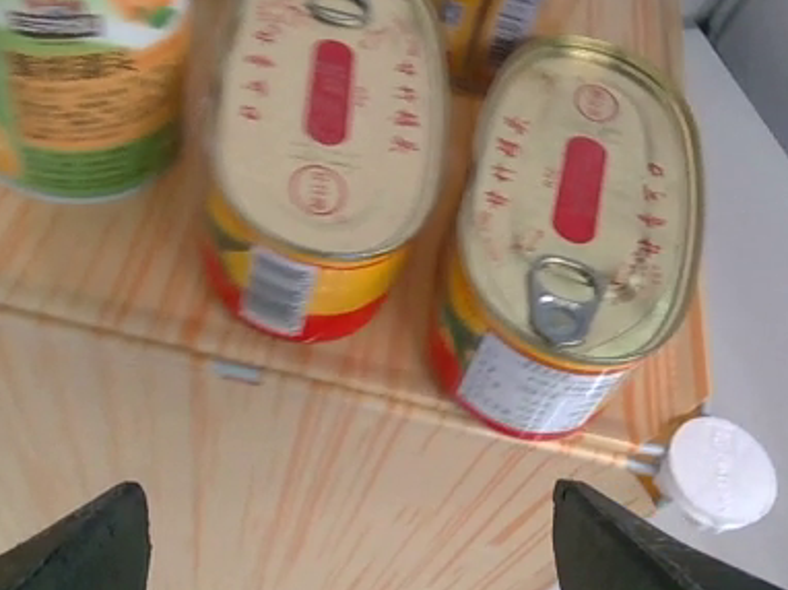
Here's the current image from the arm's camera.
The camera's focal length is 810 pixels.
Operator: In gripper-forward terms, how far away is the tin at [568, 283] from the tips (cm)?
Robot: 8
Operator: Does the direction the gripper faces take it within 3.2 cm of the tin at [568, 283]? Write 1 for yes and 0 for no.
Robot: 0
